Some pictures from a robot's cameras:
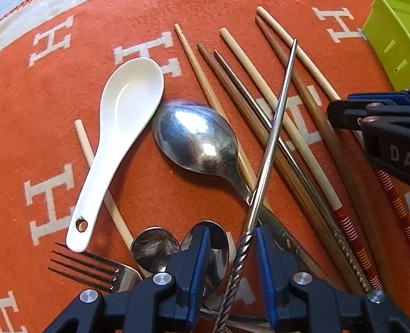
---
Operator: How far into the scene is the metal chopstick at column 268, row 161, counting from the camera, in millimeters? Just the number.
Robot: 135
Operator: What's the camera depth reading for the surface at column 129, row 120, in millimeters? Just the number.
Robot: 142
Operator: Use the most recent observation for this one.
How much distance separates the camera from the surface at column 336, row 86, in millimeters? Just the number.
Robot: 154
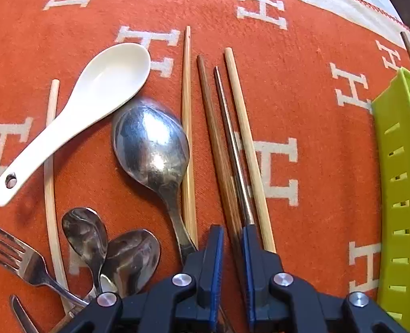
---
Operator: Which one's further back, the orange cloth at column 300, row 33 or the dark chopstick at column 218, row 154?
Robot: orange cloth
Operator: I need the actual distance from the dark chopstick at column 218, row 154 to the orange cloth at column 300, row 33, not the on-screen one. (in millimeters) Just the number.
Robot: 140
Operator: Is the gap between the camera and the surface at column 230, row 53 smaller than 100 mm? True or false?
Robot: False
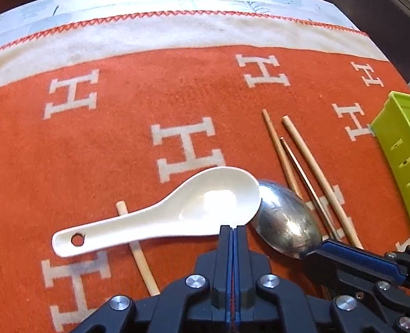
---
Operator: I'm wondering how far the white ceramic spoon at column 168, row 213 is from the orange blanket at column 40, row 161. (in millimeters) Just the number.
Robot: 101
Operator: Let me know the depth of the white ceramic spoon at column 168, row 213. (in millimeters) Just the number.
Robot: 138
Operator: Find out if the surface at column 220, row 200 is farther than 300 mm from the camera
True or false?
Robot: False
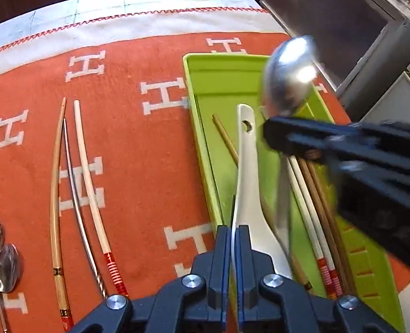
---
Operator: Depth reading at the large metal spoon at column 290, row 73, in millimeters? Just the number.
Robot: 130
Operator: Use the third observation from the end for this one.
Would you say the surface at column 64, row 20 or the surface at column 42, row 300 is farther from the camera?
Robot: surface at column 64, row 20
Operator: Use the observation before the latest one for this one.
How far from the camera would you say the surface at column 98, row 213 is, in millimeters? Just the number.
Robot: 139
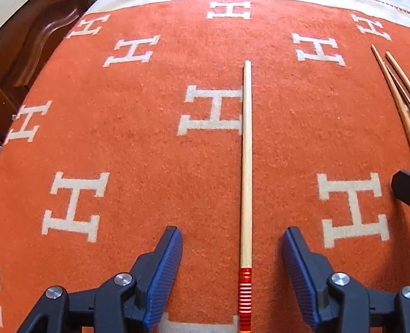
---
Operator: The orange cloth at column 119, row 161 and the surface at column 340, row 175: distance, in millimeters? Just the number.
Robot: 139
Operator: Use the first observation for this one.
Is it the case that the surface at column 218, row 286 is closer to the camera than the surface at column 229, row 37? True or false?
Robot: True
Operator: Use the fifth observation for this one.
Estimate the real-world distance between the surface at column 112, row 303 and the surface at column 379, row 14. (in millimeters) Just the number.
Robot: 402
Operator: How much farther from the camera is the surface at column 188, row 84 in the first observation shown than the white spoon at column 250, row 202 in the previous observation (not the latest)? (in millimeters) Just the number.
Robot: 23
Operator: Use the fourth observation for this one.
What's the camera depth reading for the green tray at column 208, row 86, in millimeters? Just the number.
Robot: 228
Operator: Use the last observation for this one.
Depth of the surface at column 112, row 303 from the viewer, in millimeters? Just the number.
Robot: 66
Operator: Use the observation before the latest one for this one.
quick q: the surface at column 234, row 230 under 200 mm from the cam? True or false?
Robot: True
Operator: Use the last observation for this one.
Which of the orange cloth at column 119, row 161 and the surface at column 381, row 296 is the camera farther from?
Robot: orange cloth at column 119, row 161
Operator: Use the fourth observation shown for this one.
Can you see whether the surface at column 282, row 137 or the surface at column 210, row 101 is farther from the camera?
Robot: surface at column 210, row 101
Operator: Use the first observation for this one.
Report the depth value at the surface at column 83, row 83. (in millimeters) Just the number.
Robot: 159
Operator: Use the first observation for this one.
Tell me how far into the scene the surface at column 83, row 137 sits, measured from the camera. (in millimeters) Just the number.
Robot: 146
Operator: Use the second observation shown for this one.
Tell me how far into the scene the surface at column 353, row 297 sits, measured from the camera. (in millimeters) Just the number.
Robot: 60
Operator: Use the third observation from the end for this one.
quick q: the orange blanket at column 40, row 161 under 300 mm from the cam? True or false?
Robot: True
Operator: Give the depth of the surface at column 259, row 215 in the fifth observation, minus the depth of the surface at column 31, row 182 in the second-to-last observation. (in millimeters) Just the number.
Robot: -46
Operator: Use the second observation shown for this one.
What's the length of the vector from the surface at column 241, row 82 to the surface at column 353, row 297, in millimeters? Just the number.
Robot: 140
